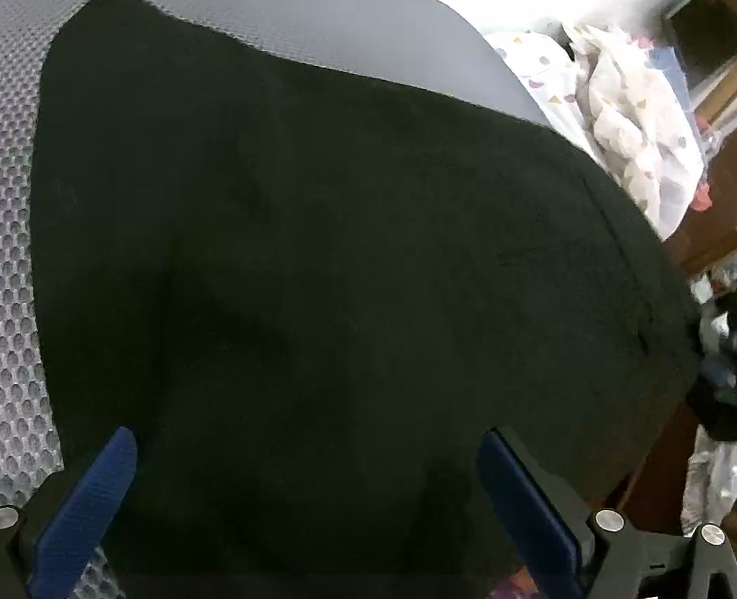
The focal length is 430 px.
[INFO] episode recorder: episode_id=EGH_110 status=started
- Estimate the distance from the camera to the spot at x=319, y=279. (Unit: millimeters)
- around 153 millimetres
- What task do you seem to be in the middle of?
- I seem to be handling or arranging a dark piece of cloth on a grey surface.
- If I'm looking through this camera, how far away is the point at x=226, y=538? (Unit: millimeters)
- around 104 millimetres
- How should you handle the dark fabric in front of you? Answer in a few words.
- Pinch an edge and lift gently.
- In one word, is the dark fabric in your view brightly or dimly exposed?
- Dimly
- camera to the point at x=34, y=188 distance pls
(Unit: millimeters)
- around 113 millimetres
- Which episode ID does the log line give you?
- The episode ID in the log line is EGH_110.
- The point at x=69, y=158 and the point at x=321, y=33: how much farther off is the second one? (Unit: millimeters)
- around 147 millimetres
